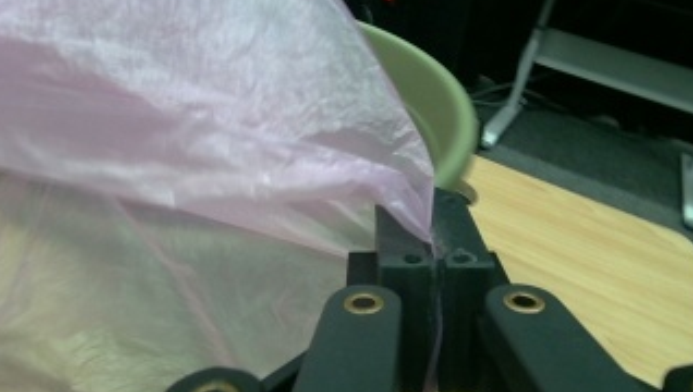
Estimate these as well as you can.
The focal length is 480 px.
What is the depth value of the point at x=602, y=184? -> Approximately 1.70m
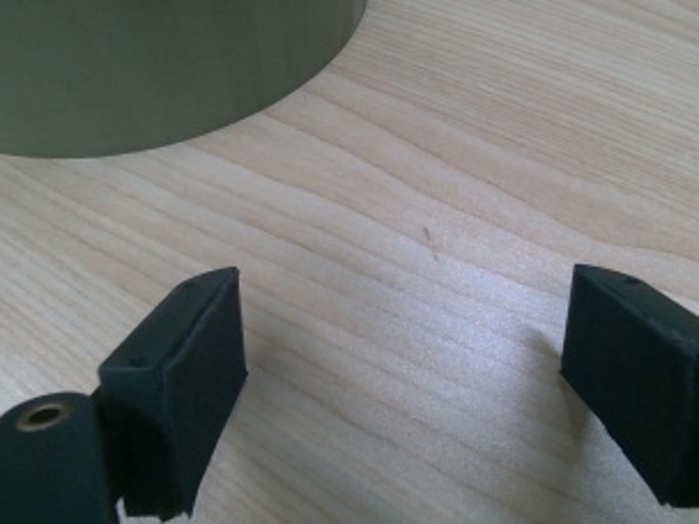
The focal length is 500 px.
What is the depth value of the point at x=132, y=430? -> Approximately 0.06m
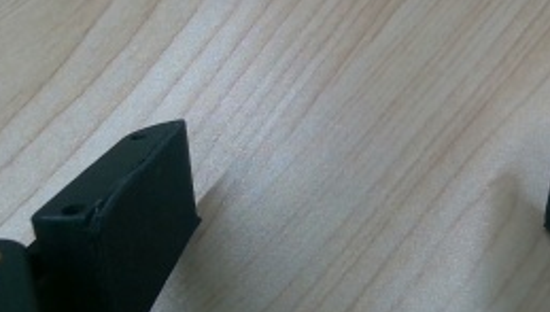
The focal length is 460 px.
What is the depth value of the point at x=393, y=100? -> Approximately 0.11m
